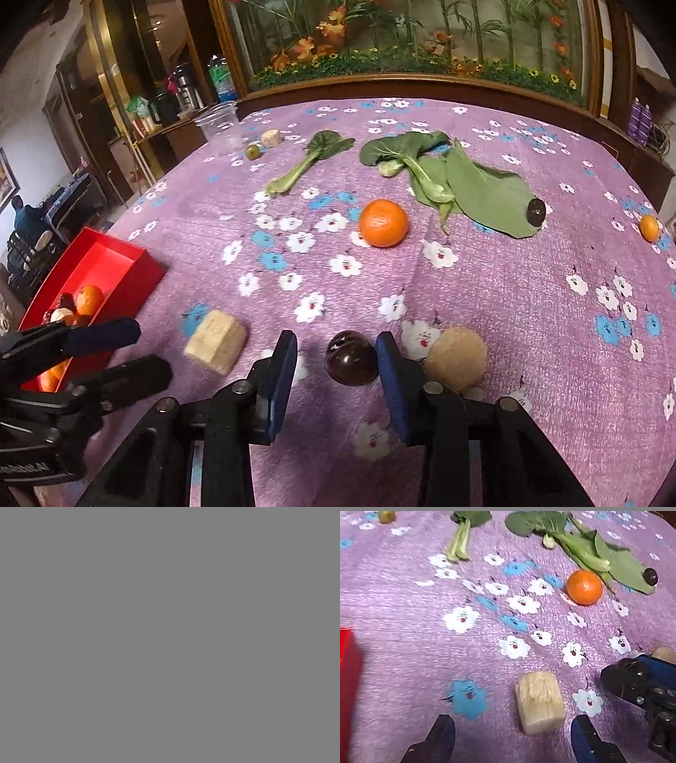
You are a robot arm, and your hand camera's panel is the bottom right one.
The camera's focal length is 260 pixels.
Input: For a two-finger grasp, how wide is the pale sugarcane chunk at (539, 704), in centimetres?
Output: roughly 3 cm
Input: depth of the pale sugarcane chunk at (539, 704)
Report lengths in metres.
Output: roughly 0.14 m
